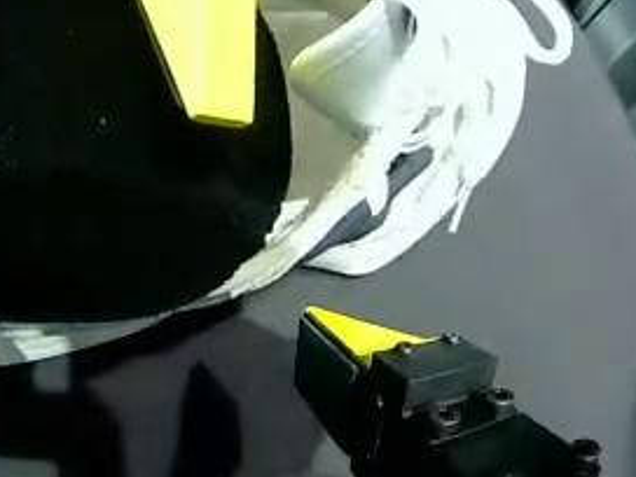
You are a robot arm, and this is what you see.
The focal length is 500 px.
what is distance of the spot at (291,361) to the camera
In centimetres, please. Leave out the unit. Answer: 20.2
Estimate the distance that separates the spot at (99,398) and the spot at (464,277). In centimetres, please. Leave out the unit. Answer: 17.6
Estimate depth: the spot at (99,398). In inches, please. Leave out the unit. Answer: 6.7
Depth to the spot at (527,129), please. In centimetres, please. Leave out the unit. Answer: 29.3
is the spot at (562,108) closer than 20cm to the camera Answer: no
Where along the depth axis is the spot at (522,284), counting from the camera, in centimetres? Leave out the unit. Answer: 25.9
